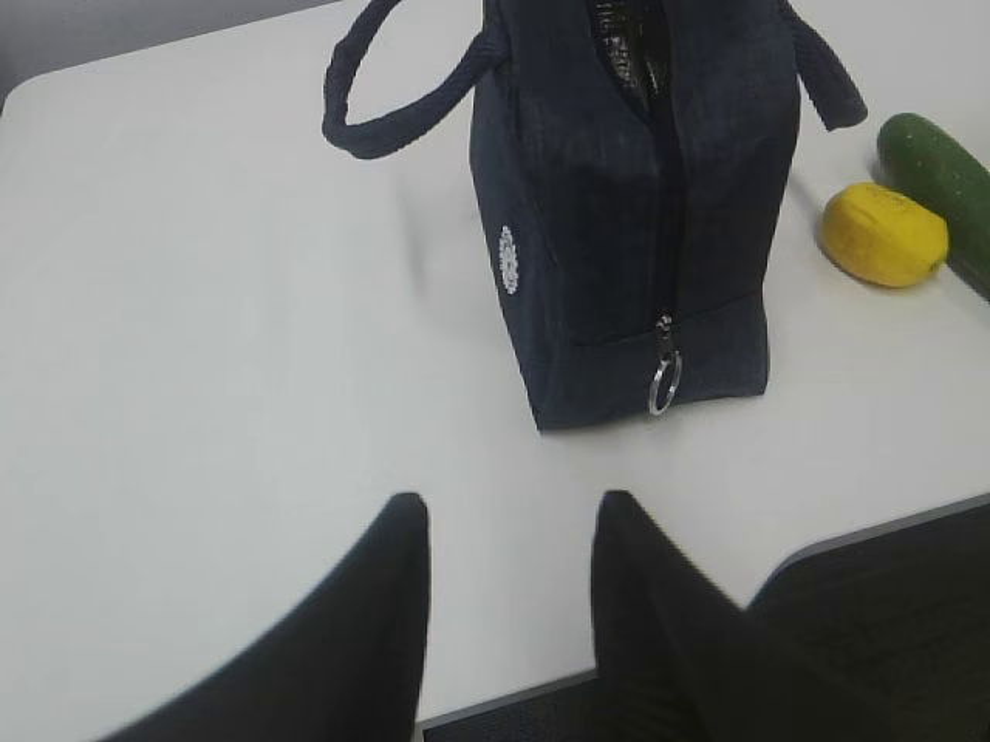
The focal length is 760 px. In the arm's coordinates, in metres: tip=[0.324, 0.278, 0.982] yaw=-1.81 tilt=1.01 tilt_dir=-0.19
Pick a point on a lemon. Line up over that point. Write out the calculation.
Lemon: pixel (882, 235)
Where the gripper would land: below the picture
Offset right in the picture ≈ 0.201 m
Offset up in the picture ≈ 0.273 m
Picture right, in the arm's axes = (cos(yaw), sin(yaw)) = (cos(-1.81), sin(-1.81)) = (-0.237, -0.972)
Picture up, in the arm's axes = (-sin(yaw), cos(yaw)) = (0.972, -0.237)
Move = offset right * picture right + offset up * picture up = 0.201 * (-0.237, -0.972) + 0.273 * (0.972, -0.237) = (0.218, -0.260) m
Goal = tip + move = (0.324, 0.278) + (0.218, -0.260) = (0.542, 0.018) m
Length of the move = sqrt(0.218^2 + (-0.260)^2) = 0.339 m
Lined up already (within 0.02 m)? 0.339 >= 0.02, so no
